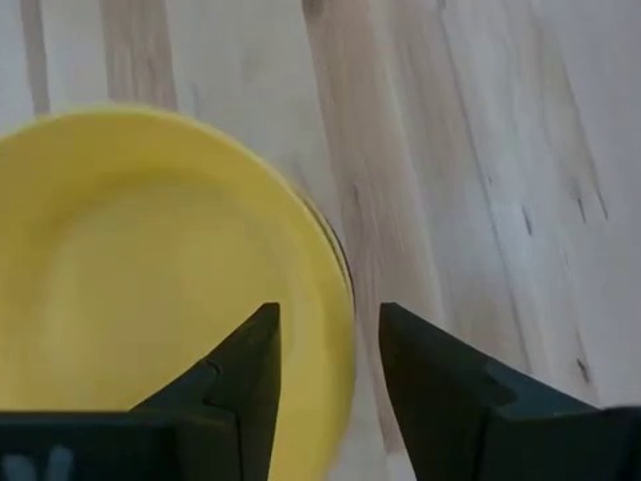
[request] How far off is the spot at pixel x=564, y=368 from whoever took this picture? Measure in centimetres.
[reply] 22.1 centimetres, roughly.
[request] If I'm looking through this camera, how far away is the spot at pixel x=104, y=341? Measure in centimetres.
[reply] I'd say 15.5 centimetres.
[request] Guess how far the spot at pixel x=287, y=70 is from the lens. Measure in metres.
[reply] That's 0.259 metres.
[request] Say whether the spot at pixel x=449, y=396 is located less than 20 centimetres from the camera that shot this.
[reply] Yes
